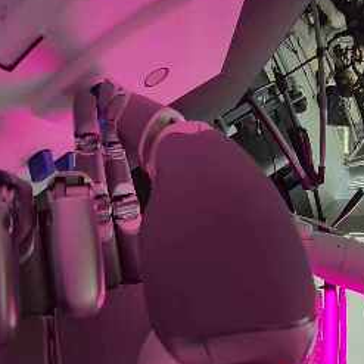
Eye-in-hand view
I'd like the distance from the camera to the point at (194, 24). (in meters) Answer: Roughly 0.124 meters.
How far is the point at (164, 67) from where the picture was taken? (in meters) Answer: Roughly 0.152 meters.
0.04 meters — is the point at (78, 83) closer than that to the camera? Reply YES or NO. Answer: NO.
